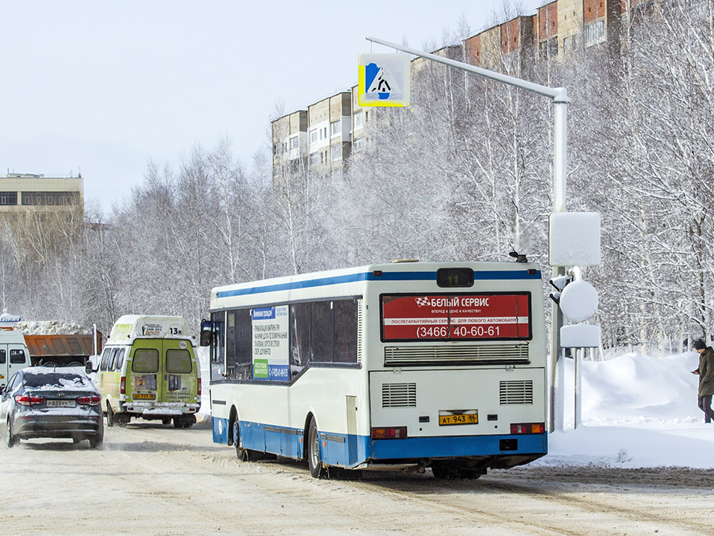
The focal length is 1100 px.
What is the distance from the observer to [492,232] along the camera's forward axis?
40.8 meters

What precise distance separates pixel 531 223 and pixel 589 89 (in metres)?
11.7

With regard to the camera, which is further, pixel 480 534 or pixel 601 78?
pixel 601 78

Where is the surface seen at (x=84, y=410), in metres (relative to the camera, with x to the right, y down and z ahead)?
(-5.00, 2.61, 20.24)

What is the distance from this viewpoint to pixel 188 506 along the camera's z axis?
12274 mm

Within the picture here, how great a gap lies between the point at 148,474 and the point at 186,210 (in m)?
45.3

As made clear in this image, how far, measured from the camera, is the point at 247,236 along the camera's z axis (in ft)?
190

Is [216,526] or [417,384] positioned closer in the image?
[216,526]

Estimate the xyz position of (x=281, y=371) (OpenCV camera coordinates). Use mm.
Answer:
(-1127, 1540, 16349)

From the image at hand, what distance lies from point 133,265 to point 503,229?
36508 mm

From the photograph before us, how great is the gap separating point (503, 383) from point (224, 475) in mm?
4491

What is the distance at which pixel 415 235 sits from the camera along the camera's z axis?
1951 inches

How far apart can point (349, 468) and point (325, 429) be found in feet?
2.07

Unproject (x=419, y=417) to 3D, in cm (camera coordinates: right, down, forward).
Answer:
(77, 183, 1344)

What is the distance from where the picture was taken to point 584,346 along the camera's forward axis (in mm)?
17818

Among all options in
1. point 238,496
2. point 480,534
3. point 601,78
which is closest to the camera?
point 480,534

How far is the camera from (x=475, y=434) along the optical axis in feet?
44.5

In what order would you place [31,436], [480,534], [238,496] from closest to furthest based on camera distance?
[480,534], [238,496], [31,436]

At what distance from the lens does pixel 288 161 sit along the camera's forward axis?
183ft

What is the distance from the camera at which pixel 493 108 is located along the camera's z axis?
133 feet

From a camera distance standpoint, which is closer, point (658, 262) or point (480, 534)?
point (480, 534)

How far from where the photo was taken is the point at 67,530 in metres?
10.6

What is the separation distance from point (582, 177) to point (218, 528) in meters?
31.9
